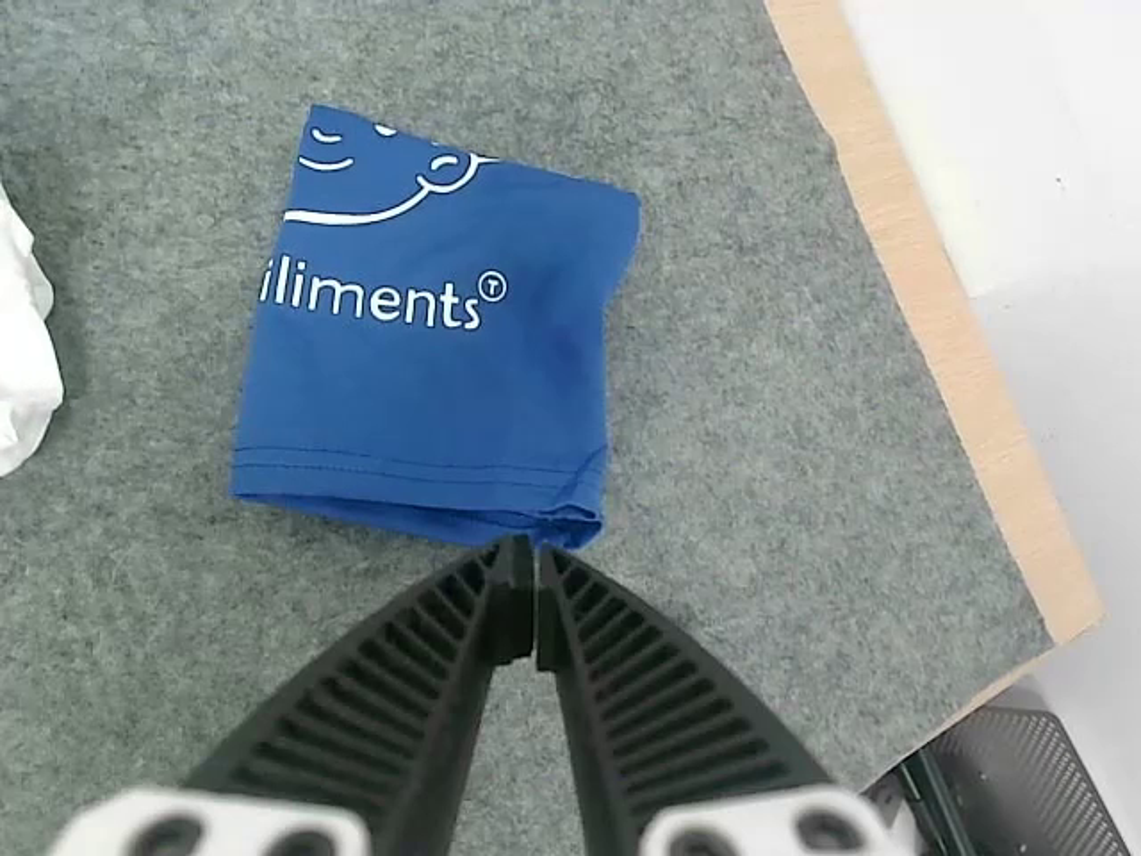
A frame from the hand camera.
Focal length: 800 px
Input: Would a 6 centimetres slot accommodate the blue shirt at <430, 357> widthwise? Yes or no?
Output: no
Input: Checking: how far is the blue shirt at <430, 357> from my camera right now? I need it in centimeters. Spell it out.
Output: thirty centimetres
